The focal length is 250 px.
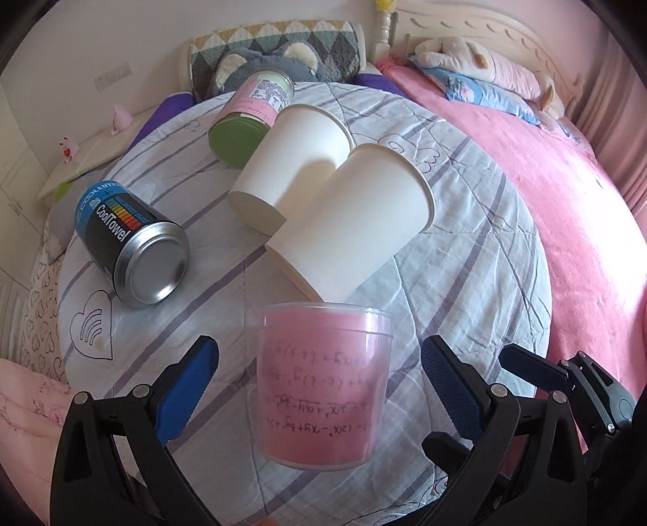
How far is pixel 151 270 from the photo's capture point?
0.428 ft

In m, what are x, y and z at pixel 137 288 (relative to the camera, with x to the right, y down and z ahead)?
(-0.112, 0.014, 0.125)

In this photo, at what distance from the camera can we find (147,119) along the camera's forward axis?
0.821m

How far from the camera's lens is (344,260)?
130 millimetres

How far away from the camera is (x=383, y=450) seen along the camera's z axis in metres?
0.111

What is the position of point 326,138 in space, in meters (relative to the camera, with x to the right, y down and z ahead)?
(0.006, -0.090, 0.160)

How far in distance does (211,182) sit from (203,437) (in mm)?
215

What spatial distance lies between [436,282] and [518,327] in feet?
0.270

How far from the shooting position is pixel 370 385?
0.090 m

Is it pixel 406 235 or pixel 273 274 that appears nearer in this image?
pixel 406 235

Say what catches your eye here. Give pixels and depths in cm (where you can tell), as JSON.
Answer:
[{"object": "plastic cup", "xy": [324, 384], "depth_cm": 8.5}, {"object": "round table", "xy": [465, 251], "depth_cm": 17.7}, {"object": "pink bedspread", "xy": [566, 182]}, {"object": "green lid", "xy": [237, 140], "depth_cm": 19.9}]

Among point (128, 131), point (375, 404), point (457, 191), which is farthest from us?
point (128, 131)

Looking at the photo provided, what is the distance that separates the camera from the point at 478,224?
19.2cm

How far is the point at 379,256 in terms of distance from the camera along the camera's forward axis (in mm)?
141

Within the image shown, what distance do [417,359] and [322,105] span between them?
12.79 inches

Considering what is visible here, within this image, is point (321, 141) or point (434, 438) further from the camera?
point (321, 141)

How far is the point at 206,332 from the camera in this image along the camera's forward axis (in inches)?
5.81

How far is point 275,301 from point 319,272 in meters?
0.051
